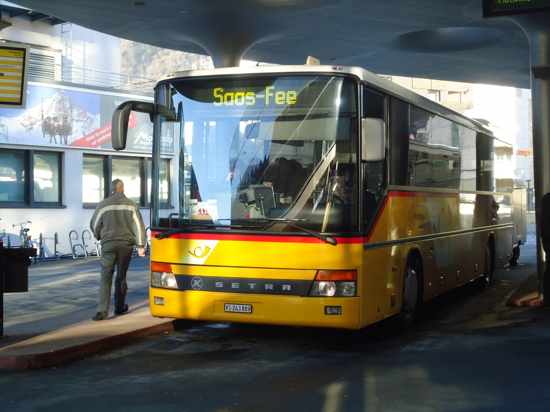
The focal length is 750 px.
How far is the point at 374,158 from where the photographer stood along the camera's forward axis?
8109 mm

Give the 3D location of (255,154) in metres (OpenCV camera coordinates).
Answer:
(-0.22, -0.58, 8.30)

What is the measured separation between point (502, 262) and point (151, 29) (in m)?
10.4

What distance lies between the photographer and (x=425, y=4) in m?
16.6

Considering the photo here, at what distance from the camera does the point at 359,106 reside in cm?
827

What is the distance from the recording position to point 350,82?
27.2ft

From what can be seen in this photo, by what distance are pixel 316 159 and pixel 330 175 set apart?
227 millimetres

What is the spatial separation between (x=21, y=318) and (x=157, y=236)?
391cm

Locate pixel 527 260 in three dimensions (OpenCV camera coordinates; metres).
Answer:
(8.35, 1.79, 24.64)

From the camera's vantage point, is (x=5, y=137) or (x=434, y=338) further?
(x=5, y=137)

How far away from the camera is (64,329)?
9609 millimetres

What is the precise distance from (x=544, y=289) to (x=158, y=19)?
36.0 feet

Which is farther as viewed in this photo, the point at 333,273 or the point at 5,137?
the point at 5,137

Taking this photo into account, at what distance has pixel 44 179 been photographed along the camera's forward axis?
25000 mm

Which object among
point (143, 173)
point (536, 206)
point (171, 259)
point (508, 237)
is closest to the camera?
point (171, 259)

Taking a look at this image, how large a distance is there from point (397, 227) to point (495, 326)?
245cm

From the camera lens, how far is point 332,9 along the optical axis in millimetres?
17172

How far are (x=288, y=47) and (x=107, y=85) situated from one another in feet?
39.8

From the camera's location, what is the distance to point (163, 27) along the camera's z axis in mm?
18906

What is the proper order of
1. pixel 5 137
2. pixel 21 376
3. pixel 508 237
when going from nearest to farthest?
pixel 21 376
pixel 508 237
pixel 5 137

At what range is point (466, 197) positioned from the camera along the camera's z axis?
13289 mm

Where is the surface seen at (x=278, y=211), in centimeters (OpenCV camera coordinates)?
(4, 6, 820)

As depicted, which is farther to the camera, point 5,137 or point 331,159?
point 5,137
